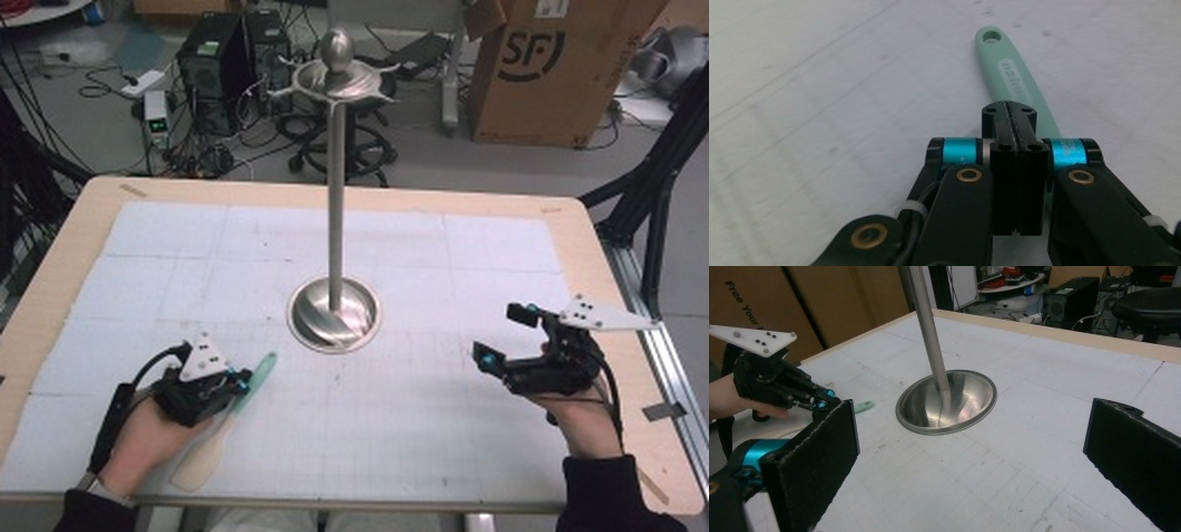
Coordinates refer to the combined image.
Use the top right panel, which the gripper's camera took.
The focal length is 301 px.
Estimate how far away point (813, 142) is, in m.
0.116
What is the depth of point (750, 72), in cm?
13.6
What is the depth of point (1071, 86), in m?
0.124
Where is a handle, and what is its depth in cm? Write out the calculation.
Position in the image: (1006, 72)
Opposite edges: (992, 98), (1030, 76)
Span in the image = √((1030 - 992)² + (98 - 76)²) = 44 px
Real span ≈ 1.8 cm
Distance from the camera = focal length × real span / span in the image = 301 × 1.8 / 44 = 12.3 cm
